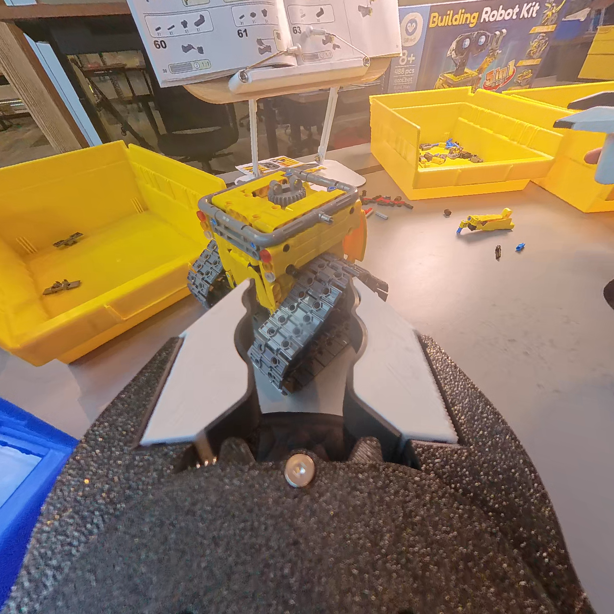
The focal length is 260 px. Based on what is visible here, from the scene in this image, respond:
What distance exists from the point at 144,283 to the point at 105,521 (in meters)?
0.220

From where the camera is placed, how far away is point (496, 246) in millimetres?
315

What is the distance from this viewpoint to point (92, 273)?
0.325m

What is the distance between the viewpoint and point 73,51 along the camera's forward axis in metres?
1.133

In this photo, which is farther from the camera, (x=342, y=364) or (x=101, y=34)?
(x=101, y=34)

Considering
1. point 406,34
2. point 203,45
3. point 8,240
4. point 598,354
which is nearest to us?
point 598,354

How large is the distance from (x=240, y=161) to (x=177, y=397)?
2.805 metres

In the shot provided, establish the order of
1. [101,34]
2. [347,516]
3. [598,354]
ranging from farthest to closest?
[101,34] > [598,354] > [347,516]

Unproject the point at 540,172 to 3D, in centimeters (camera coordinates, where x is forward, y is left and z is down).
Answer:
(38.6, -34.9, -20.2)

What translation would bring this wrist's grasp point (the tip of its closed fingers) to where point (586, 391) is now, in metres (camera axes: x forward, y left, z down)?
(0.037, -0.206, 0.077)

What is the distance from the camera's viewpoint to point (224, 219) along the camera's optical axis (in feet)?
0.557

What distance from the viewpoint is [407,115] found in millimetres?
558

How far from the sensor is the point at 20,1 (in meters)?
2.095

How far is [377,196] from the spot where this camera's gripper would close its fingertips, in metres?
0.340

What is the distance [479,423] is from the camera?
6.5 centimetres

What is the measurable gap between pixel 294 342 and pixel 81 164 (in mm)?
430

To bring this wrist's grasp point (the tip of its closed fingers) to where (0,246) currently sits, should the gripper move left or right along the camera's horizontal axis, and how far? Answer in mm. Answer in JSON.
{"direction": "left", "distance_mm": 381}

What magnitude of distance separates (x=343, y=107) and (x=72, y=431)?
72.8 cm

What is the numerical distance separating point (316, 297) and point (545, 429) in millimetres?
180

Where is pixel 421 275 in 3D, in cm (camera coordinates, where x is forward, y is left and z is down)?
(29.2, -13.0, -3.5)

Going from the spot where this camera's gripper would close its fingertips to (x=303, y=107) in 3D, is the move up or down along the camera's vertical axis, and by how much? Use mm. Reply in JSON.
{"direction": "up", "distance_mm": 1235}

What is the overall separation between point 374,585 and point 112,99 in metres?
4.631

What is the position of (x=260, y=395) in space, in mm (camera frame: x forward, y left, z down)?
(204, 37, 70)

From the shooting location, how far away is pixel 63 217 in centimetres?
37.5

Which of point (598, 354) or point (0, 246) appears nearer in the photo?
point (598, 354)

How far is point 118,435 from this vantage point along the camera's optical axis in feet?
0.202

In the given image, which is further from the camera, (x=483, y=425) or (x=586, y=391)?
(x=586, y=391)
